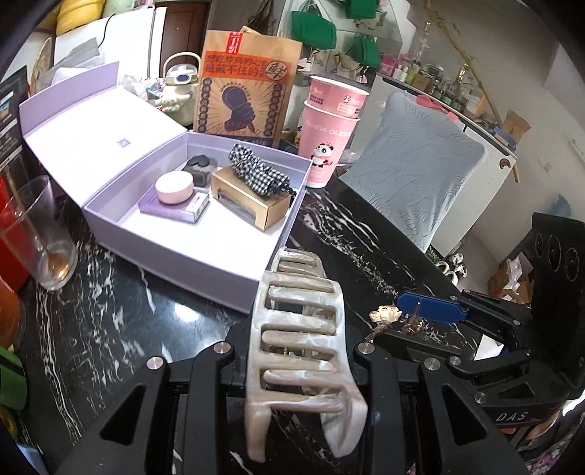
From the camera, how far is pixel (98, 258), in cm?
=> 19.2 centimetres
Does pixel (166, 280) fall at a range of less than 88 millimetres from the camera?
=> No
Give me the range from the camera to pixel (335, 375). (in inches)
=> 2.5 inches
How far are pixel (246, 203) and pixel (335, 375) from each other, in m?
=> 0.221 metres
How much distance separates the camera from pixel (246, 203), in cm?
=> 25.3 centimetres
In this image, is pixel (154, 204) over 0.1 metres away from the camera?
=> Yes
